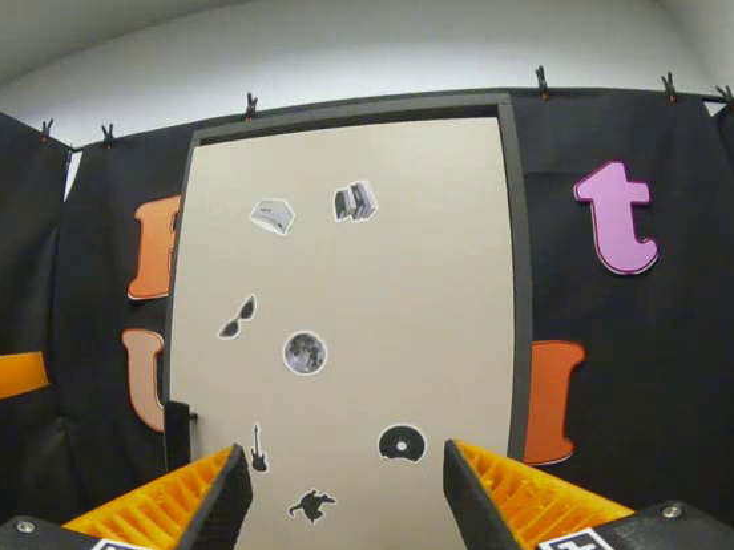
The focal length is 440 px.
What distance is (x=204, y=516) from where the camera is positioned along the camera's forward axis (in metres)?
0.092

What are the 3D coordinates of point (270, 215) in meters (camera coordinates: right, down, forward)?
(-0.104, -0.072, 0.449)

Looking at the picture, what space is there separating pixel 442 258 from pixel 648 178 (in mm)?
681

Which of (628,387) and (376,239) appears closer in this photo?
(376,239)

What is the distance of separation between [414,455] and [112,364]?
2.718 feet

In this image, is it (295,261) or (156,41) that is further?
(156,41)

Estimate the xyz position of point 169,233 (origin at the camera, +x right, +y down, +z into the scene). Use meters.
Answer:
(-0.490, -0.115, 0.978)

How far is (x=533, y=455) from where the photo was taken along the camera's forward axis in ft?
2.250

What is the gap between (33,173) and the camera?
3.318ft

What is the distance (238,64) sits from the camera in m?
1.558

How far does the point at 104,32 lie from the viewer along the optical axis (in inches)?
62.86

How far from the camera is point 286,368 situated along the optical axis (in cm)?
41.3

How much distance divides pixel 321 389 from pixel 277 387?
4.6 cm

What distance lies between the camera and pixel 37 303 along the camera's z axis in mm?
898

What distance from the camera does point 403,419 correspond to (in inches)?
15.01

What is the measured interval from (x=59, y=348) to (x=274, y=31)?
1.681 m

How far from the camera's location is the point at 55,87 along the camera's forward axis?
5.177 feet

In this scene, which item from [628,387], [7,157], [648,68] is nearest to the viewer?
[628,387]

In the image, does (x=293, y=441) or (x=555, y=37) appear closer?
(x=293, y=441)

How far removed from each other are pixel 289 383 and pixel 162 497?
1.037ft

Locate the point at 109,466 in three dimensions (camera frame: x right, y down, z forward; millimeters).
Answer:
(-614, 546, 809)

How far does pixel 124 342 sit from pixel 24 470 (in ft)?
1.866

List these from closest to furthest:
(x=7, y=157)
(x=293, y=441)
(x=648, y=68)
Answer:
(x=293, y=441)
(x=7, y=157)
(x=648, y=68)
